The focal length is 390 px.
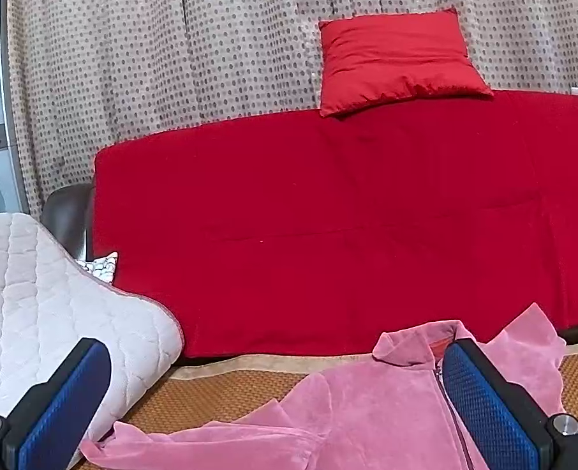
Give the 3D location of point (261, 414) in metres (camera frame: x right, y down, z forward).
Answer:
(-0.040, 0.272, 0.549)

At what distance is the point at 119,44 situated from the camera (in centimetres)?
104.3

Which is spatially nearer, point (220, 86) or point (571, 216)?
point (571, 216)

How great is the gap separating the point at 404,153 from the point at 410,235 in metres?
0.18

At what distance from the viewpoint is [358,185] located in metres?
0.82

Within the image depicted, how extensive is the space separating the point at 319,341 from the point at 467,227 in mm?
379

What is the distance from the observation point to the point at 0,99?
1045 mm

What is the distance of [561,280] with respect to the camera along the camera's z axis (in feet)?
2.15

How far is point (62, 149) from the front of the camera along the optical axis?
1178 millimetres

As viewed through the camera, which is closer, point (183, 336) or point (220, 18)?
point (183, 336)

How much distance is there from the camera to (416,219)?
0.78 m

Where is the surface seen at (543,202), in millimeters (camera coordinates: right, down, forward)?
(555, -67, 716)

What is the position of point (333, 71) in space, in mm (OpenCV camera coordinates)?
(114, -407, 915)

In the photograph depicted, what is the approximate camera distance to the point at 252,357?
719 millimetres

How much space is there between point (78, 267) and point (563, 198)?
1.15 metres

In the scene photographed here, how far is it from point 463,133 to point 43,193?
1384mm

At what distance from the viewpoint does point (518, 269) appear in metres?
0.69

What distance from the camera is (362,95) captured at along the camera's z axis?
33.31 inches

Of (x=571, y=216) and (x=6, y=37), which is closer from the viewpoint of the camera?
(x=571, y=216)

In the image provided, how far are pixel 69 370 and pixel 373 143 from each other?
0.82m

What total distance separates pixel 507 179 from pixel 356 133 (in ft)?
1.17
